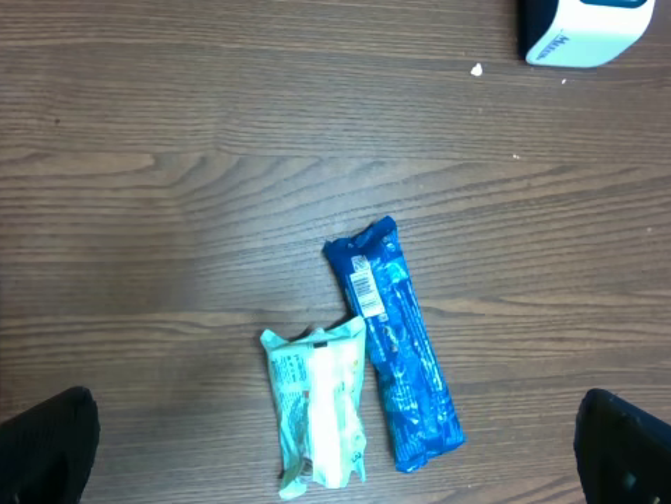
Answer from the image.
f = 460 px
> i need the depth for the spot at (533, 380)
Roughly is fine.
The depth is 41 centimeters.
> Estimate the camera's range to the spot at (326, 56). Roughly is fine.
About 38 centimeters from the camera.
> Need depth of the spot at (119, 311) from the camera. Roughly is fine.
34 centimeters or so.
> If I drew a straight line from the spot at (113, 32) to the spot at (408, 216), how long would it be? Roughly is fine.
About 28 centimeters.
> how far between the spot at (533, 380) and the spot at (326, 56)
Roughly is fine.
The distance is about 33 centimeters.
